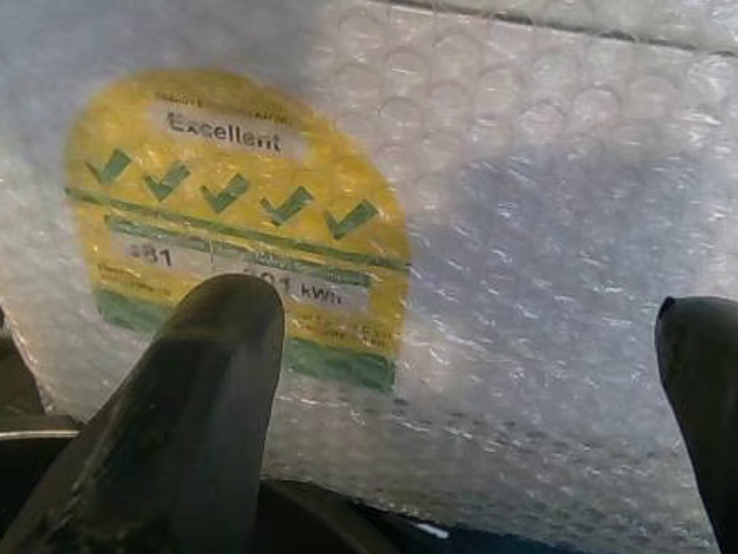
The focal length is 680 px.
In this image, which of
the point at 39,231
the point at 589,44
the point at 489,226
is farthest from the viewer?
the point at 39,231

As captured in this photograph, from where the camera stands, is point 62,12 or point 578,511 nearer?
point 62,12

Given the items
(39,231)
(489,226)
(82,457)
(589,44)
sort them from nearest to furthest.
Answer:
(82,457) < (589,44) < (489,226) < (39,231)

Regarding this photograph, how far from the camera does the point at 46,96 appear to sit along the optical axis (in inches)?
6.07

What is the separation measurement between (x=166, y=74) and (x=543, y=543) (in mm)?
194

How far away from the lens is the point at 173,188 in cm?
16.1

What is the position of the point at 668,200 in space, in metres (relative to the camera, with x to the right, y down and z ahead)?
(0.062, -0.016, 0.136)

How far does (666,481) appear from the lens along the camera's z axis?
0.195m

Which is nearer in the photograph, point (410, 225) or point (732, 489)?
point (732, 489)

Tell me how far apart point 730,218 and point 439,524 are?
15.3 centimetres

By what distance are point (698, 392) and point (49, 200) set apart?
156 millimetres

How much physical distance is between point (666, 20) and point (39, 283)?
176 mm

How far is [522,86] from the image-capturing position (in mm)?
126

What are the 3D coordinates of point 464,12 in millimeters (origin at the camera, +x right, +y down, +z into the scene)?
(17, -48, 119)

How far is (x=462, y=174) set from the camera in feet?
0.463

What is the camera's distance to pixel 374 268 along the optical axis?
6.43 inches

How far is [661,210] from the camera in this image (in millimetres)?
138

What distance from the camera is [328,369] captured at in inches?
7.57

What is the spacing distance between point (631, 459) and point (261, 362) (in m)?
0.142

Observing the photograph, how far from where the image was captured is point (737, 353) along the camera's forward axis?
7.7 centimetres

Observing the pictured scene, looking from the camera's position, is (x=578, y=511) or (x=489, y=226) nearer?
(x=489, y=226)

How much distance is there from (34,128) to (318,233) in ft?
0.234

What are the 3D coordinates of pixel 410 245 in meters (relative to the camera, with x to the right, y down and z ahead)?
(0.010, -0.008, 0.156)
